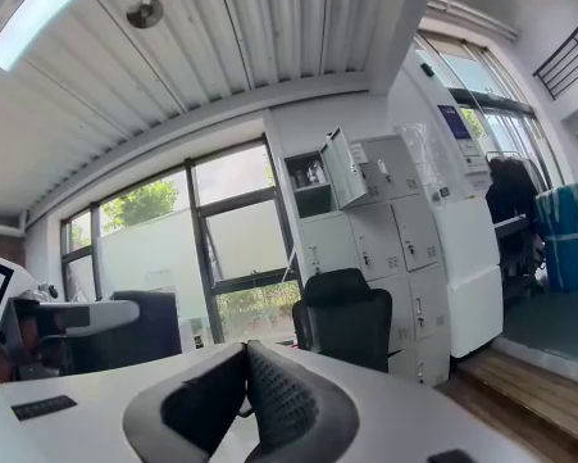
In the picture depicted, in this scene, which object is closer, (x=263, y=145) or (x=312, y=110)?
(x=312, y=110)

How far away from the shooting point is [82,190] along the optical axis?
175.9 cm

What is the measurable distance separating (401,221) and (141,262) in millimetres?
2649

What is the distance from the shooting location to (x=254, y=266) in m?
2.013

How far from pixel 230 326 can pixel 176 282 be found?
0.786 m

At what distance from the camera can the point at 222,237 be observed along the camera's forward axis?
2033mm

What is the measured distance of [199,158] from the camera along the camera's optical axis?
213.1 centimetres

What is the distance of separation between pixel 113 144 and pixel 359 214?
2753mm

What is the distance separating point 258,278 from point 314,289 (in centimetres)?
90.8

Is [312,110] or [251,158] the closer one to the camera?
[312,110]

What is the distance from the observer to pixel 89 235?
1.981 metres

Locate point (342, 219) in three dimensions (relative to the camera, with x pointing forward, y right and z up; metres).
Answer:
(1.234, 0.336, 0.073)

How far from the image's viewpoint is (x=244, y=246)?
2.030 meters

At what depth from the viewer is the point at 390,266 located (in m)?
1.191

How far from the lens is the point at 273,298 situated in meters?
1.918

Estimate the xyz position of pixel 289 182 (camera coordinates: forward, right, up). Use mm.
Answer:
(1275, 5, 318)

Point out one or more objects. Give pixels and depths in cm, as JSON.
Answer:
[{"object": "chair", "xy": [347, 316], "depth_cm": 99.7}]
